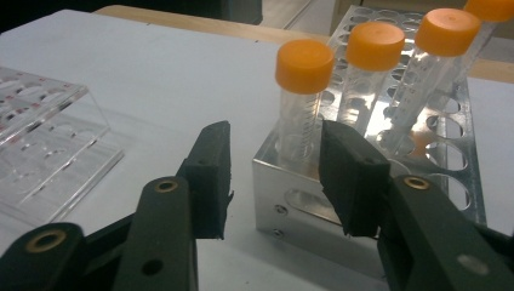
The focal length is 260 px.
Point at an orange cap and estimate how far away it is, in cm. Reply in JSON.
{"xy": [306, 56], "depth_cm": 9.3}
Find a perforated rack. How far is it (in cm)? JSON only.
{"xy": [61, 150], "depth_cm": 19.7}
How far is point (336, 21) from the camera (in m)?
1.44
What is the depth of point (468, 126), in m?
0.15
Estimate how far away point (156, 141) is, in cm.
24.8
